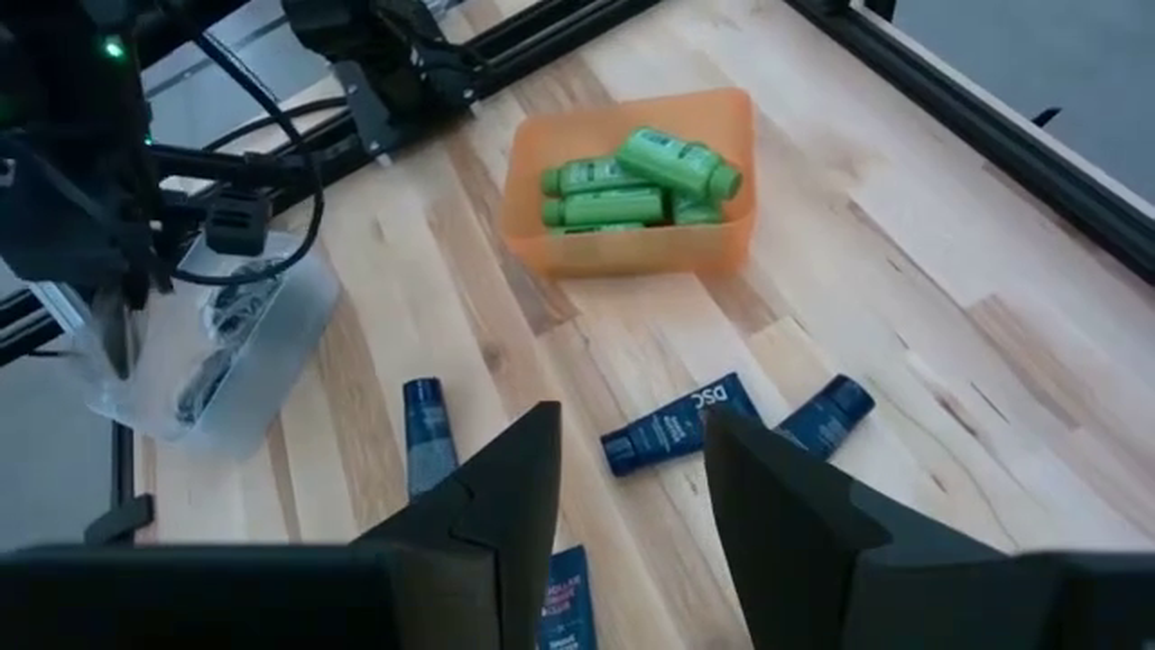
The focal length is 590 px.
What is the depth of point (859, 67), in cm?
50.5
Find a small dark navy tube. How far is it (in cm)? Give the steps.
Pixel: (659, 439)
Endpoints: (608, 464), (748, 395)
Size in the image = √((748 - 608)² + (464 - 395)²) = 156 px
Real size ≈ 10.4 cm
Distance = focal length · real size / size in the image = 590 · 10.4 / 156 = 39.3 cm
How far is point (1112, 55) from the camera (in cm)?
146.4
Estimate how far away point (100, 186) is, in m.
0.321
